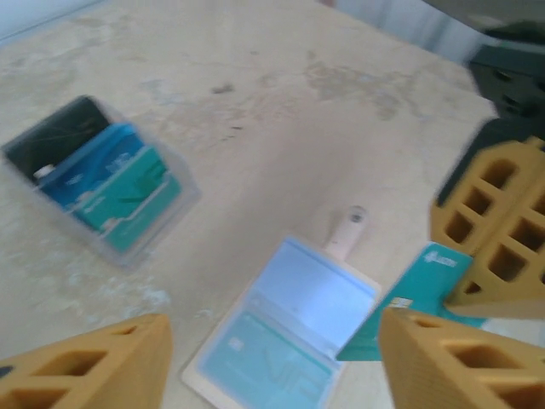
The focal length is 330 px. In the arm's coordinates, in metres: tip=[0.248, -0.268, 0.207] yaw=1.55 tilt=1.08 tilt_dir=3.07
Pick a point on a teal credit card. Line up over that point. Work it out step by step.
Teal credit card: at (259, 358)
Spot straight below the gripper: (242, 395)
Offset right in the image ≈ 0.011 m
Offset up in the image ≈ 0.026 m
Image right, in the arm's axes = (cos(yaw), sin(yaw)) = (cos(1.55), sin(1.55)) = (0.021, 1.000)
Image up, in the arm's axes = (-sin(yaw), cos(yaw)) = (-1.000, 0.021)
Move = offset right × image right + offset up × image up = 0.011 × (0.021, 1.000) + 0.026 × (-1.000, 0.021) = (-0.026, 0.012) m
Goal = tip + move = (0.248, -0.268) + (-0.026, 0.012) = (0.222, -0.256) m
Length of the move = √((-0.026)² + 0.012²) = 0.029 m
Lined up before the move (within 0.02 m)? 0.029 ≥ 0.02, so no
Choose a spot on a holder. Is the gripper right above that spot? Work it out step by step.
Holder: at (294, 320)
Spot straight below the gripper: (242, 395)
Offset right in the image ≈ 0.040 m
Offset up in the image ≈ 0.056 m
Image right, in the arm's axes = (cos(yaw), sin(yaw)) = (cos(1.55), sin(1.55)) = (0.021, 1.000)
Image up, in the arm's axes = (-sin(yaw), cos(yaw)) = (-1.000, 0.021)
Move = offset right × image right + offset up × image up = 0.040 × (0.021, 1.000) + 0.056 × (-1.000, 0.021) = (-0.055, 0.041) m
Goal = tip + move = (0.248, -0.268) + (-0.055, 0.041) = (0.193, -0.227) m
Length of the move = √((-0.055)² + 0.041²) = 0.069 m
Lined up (within 0.02 m)? 0.069 ≥ 0.02, so no
